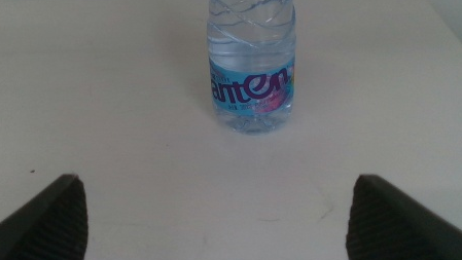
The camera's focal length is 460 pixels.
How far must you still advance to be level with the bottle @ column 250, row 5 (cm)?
About 20cm along the axis.
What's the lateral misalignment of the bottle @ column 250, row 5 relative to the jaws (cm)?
Should be 3cm to the right.
